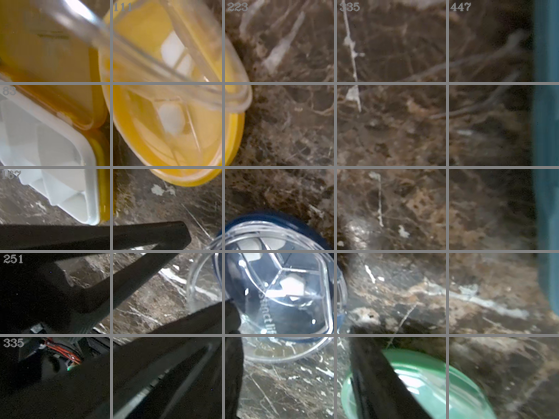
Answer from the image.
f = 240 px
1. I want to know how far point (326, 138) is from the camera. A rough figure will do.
99 mm
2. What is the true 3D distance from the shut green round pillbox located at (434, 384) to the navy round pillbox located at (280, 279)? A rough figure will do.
85 mm
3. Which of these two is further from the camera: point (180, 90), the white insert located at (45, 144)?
the white insert located at (45, 144)
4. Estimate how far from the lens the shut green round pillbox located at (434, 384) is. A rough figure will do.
104 mm
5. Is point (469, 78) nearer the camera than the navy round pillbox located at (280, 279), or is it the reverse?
point (469, 78)
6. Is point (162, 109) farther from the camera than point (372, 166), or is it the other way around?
point (162, 109)
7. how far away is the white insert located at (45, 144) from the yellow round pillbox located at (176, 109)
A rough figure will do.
102 mm
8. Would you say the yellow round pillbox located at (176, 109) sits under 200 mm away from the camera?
yes
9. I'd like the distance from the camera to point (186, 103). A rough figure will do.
114 mm
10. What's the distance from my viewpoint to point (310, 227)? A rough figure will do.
115 mm
